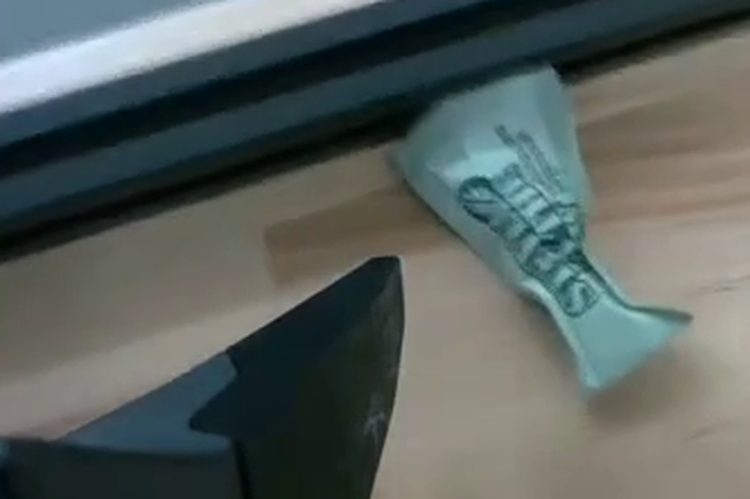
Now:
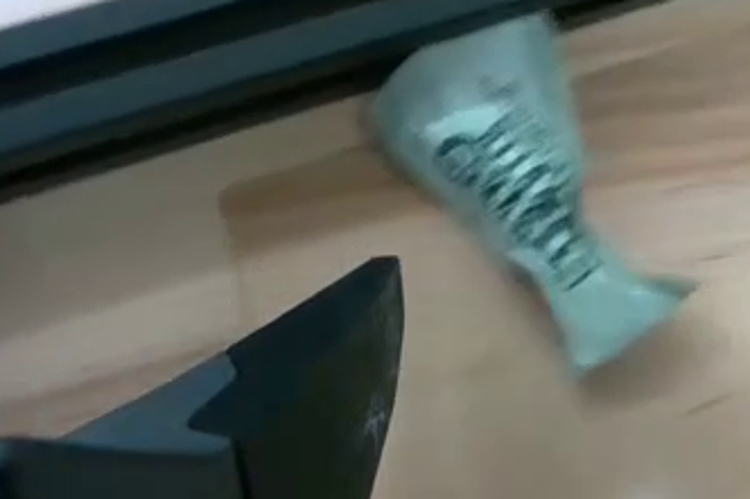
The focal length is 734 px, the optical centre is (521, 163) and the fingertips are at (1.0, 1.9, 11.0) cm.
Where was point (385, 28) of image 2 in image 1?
[405, 83]
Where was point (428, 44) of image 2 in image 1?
[445, 96]
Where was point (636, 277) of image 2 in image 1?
[641, 306]
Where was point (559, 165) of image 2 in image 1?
[569, 204]
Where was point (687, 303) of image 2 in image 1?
[691, 331]
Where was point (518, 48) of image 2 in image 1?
[530, 98]
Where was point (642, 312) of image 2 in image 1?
[648, 338]
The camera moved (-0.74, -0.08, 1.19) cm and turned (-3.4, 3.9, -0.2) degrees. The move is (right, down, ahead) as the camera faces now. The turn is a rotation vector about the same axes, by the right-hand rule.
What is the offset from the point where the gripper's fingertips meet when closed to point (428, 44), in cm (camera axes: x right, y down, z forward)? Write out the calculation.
Match in image 1: (445, 96)
Lens distortion: small
Corrected for the turn = (445, 96) rotated by (3.4, -3.9, 0.2) degrees = (394, 51)
Disparity in x = 394 - 428 = -34 px
Pixels from centre = 394 - 521 = -127 px
Depth = (focal length * move right - pixels from centre * move ahead) / disparity = (734 * (-0.74) - (-127) * 1.19) / (-34) = (-543.16 - (-151.13)) / (-34) = -392.03 / (-34) = 11.5 cm
Right of the camera = (x - centre x) * depth / focal length = (428 - 521) * 11.5 / 734 = -1.5 cm
Down from the camera = (y - centre y) * depth / focal length = (44 - 163) * 11.5 / 734 = -1.9 cm
Offset = (right, down, depth) - fingertips = (-1.5, -1.9, 11.5) - (1.0, 1.9, 11.0) = (-2.5, -3.8, 0.5) cm
Between the fingers? no
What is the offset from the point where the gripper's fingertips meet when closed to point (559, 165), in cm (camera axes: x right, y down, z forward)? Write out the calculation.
Match in image 1: (569, 204)
Lens distortion: small
Corrected for the turn = (569, 204) rotated by (3.4, -3.9, 0.2) degrees = (519, 160)
Disparity in x = 519 - 559 = -40 px
Pixels from centre = 519 - 521 = -2 px
Depth = (focal length * move right - pixels from centre * move ahead) / disparity = (734 * (-0.74) - (-2) * 1.19) / (-40) = (-543.16 - (-2.38)) / (-40) = -540.78 / (-40) = 13.5 cm
Right of the camera = (x - centre x) * depth / focal length = (559 - 521) * 13.5 / 734 = 0.7 cm
Down from the camera = (y - centre y) * depth / focal length = (165 - 163) * 13.5 / 734 = 0.0 cm
Offset = (right, down, depth) - fingertips = (0.7, 0.0, 13.5) - (1.0, 1.9, 11.0) = (-0.3, -1.9, 2.5) cm
Between the fingers? no
